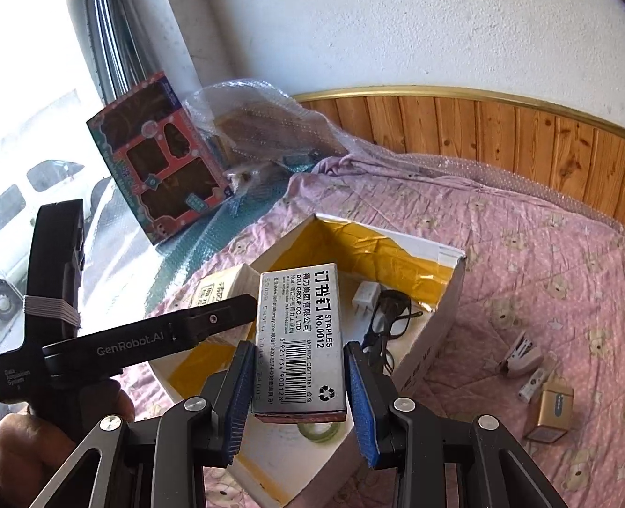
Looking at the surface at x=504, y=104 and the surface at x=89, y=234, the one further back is the surface at x=89, y=234.
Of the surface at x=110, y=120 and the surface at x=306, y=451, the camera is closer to the surface at x=306, y=451.
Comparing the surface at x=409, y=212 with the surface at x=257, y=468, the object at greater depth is the surface at x=409, y=212.
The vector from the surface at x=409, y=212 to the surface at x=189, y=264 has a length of 50.6 centimetres.
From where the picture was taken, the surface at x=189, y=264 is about 63.0 centimetres away.
